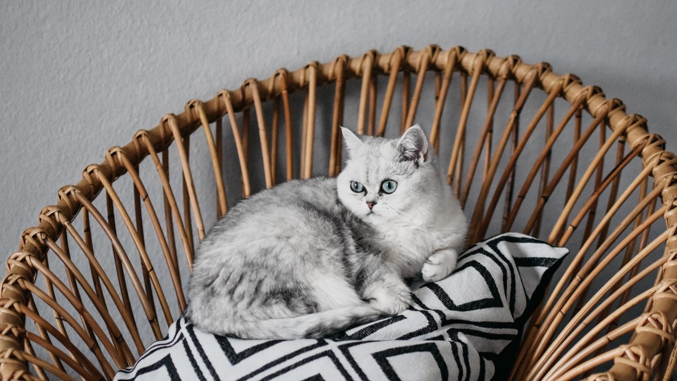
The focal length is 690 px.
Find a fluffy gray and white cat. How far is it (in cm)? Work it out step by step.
Location: (330, 245)
Edges: (186, 315), (450, 188)
Apparent size = sqrt((450 - 186)**2 + (315 - 188)**2) = 293 px
Real size ~ 30.2 cm
Depth = focal length * real size / apparent size = 690 * 30.2 / 293 = 71.1 cm
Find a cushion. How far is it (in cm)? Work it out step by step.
Location: (389, 345)
Edges: (118, 379), (541, 294)
Apparent size = sqrt((541 - 118)**2 + (379 - 294)**2) = 431 px
Real size ~ 41.7 cm
Depth = focal length * real size / apparent size = 690 * 41.7 / 431 = 66.8 cm
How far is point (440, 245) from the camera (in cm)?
76.4
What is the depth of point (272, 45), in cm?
91.5
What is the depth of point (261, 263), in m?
0.681
